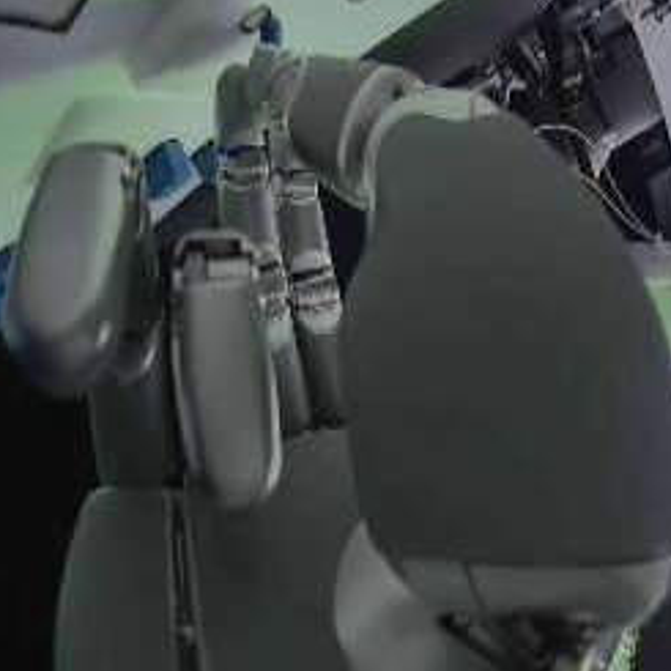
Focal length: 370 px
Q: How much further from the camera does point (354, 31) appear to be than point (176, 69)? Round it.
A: 0.06 m
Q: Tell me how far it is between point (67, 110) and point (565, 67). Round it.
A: 0.63 m
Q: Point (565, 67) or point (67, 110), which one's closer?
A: point (67, 110)
